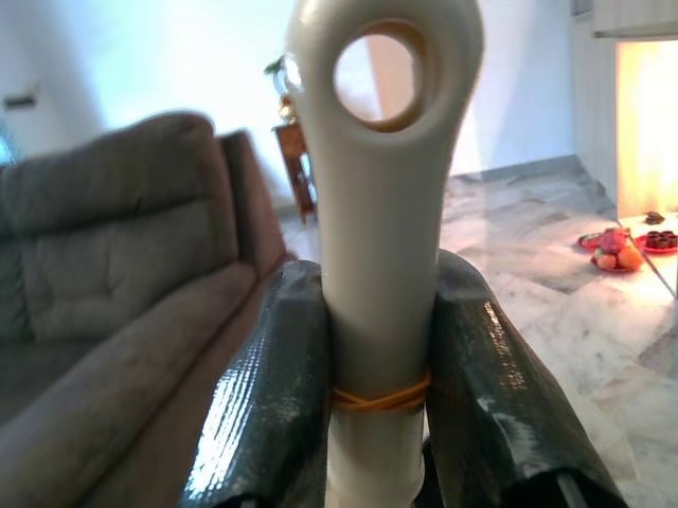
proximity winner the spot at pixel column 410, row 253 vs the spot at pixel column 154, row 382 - The spot at pixel column 410, row 253
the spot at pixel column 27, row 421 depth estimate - 78.8 centimetres
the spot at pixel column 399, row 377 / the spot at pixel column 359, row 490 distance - 3.7 centimetres
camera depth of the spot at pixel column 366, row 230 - 6.5 centimetres
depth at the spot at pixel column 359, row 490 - 9.6 centimetres
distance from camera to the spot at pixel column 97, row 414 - 77.2 centimetres
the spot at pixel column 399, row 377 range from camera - 7.7 centimetres
